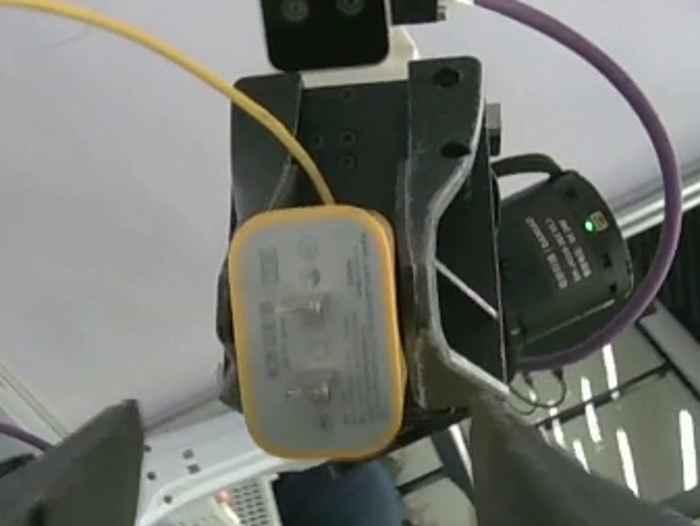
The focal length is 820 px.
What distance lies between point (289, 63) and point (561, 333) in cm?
14.6

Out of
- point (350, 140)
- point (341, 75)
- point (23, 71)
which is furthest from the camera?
point (23, 71)

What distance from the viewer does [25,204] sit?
27.42 inches

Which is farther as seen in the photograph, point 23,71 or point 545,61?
point 545,61

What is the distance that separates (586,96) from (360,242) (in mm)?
683

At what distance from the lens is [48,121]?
66.0cm

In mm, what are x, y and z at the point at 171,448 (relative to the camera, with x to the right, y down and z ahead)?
(-115, 119, 512)

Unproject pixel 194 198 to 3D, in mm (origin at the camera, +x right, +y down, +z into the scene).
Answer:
(-142, -58, 740)

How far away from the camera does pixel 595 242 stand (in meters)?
0.309

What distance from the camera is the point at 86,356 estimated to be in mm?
807

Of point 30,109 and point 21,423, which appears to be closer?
point 30,109

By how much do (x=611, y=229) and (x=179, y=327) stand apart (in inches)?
22.93

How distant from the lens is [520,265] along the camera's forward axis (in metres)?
0.305

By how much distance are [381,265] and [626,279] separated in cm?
17.3

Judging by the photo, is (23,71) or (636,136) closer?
(23,71)

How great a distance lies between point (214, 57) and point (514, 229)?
428 millimetres

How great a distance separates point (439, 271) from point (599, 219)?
11.2 centimetres

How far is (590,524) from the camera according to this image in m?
0.089

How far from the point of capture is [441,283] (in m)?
0.227

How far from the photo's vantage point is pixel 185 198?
73.7cm

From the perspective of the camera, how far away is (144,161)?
70.5cm

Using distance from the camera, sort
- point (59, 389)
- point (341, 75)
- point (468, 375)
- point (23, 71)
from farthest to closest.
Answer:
point (59, 389) > point (23, 71) > point (341, 75) > point (468, 375)

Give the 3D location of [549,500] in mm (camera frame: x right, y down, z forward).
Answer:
(24, 29, 98)
